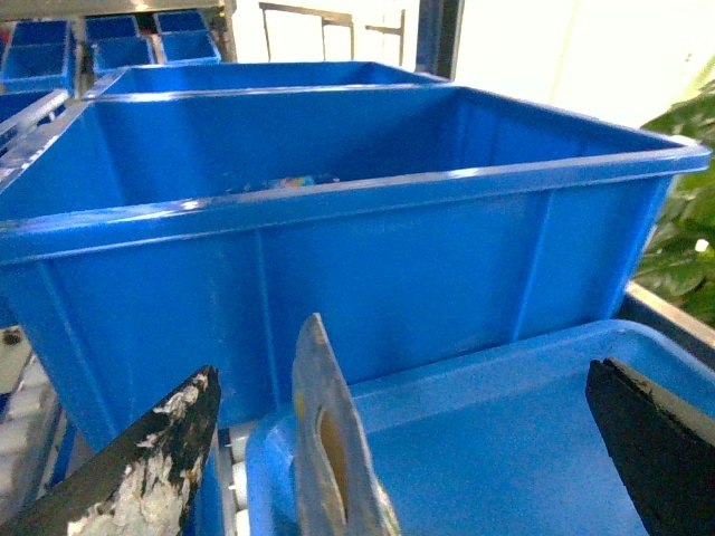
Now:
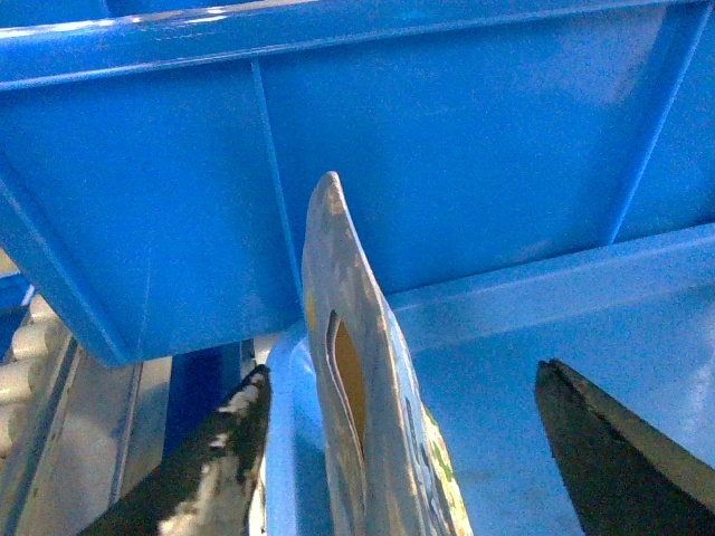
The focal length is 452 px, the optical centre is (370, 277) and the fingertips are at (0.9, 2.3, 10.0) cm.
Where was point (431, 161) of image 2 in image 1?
[379, 290]
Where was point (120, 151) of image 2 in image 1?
[149, 289]
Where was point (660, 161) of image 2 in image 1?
[543, 281]
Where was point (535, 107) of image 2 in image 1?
[450, 253]
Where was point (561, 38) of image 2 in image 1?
[462, 211]
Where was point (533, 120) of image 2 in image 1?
[450, 260]
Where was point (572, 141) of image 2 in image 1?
[478, 273]
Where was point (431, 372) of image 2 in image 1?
[382, 449]
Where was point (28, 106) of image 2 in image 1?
[91, 261]
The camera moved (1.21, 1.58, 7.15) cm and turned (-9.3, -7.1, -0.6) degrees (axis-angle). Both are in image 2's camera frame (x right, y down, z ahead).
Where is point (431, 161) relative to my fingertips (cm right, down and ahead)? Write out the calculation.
Same point in image 1: (379, 290)
Lens distortion: small
Corrected for the turn = (379, 290) rotated by (9.3, 7.1, 0.6) degrees = (436, 216)
Parallax in y = 216 - 161 = 55 px
Pixels from centre = 216 - 277 = -61 px
Depth = (focal length * move down - pixels from centre * move ahead) / parallax = (452 * 1.58 - (-61) * 7.15) / 55 = (714.16 - (-436.15)) / 55 = 1150.31 / 55 = 20.9 cm
Right of the camera = (x - centre x) * depth / focal length = (431 - 370) * 20.9 / 452 = 2.8 cm
Down from the camera = (y - centre y) * depth / focal length = (161 - 277) * 20.9 / 452 = -5.4 cm
Offset = (right, down, depth) - fingertips = (2.8, -5.4, 20.9) - (0.9, 2.3, 10.0) = (1.9, -7.7, 10.9) cm
Between the fingers? no
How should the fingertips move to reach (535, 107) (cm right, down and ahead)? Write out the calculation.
Same point in image 1: (450, 253)
Lens distortion: small
Corrected for the turn = (450, 253) rotated by (9.3, 7.1, 0.6) degrees = (513, 177)
Parallax in y = 177 - 107 = 70 px
Pixels from centre = 177 - 277 = -100 px
Depth = (focal length * move down - pixels from centre * move ahead) / parallax = (452 * 1.58 - (-100) * 7.15) / 70 = (714.16 - (-715)) / 70 = 1429.16 / 70 = 20.4 cm
Right of the camera = (x - centre x) * depth / focal length = (535 - 370) * 20.4 / 452 = 7.4 cm
Down from the camera = (y - centre y) * depth / focal length = (107 - 277) * 20.4 / 452 = -7.7 cm
Offset = (right, down, depth) - fingertips = (7.4, -7.7, 20.4) - (0.9, 2.3, 10.0) = (6.5, -10.0, 10.4) cm
Between the fingers? no
